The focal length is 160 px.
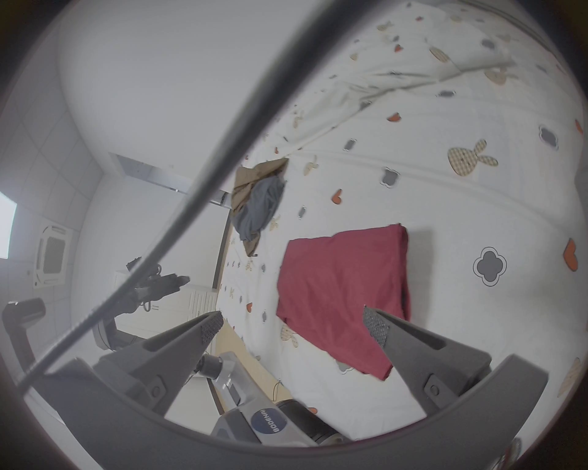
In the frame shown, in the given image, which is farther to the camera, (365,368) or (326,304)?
(326,304)

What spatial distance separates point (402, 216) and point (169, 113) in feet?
5.709

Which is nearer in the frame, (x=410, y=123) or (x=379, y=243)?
(x=379, y=243)

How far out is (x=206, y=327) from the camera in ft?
0.239

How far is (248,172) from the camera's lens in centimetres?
70.5

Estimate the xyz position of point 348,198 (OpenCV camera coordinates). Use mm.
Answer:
(132, -89, 361)

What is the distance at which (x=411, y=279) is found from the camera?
0.206 metres

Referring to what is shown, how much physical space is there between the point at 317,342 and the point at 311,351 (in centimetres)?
4.6

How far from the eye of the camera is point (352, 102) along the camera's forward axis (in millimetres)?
389

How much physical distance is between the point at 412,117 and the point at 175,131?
1.807m

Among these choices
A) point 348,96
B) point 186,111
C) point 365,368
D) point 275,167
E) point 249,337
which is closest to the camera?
point 365,368

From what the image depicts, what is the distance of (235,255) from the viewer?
100.1 centimetres

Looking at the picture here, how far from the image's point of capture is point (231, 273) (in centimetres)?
96.1

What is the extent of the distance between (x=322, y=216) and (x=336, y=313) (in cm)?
25.5

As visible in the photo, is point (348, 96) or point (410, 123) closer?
point (410, 123)

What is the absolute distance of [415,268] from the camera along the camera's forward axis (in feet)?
0.677

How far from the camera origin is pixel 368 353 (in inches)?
6.79

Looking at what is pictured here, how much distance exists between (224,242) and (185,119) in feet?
8.880

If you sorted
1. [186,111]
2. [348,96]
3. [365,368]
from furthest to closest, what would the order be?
[186,111] > [348,96] > [365,368]

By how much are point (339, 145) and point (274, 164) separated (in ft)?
1.246

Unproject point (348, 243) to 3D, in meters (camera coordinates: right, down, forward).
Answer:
(0.089, 0.012, 0.250)

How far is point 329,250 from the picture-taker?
11.06 inches

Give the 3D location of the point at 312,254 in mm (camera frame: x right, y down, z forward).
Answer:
(38, 39, 323)
